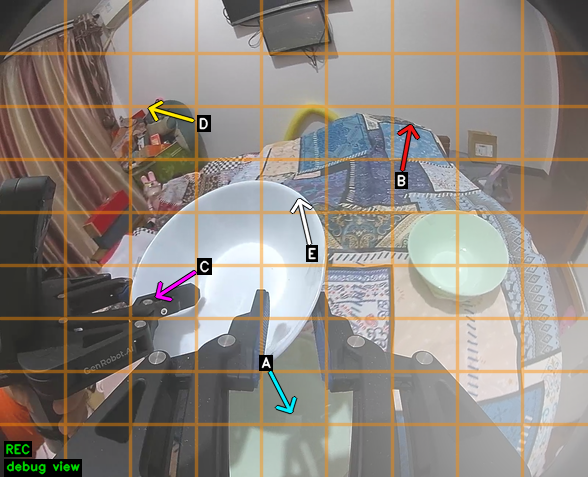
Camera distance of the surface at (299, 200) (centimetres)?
14.0
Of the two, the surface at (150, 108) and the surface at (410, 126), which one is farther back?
surface at (150, 108)
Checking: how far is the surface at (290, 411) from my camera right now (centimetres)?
18.2
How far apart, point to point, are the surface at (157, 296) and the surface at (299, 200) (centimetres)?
11.5
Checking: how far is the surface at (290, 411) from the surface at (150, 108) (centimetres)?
221.6
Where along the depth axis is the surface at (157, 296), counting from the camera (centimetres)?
13.4
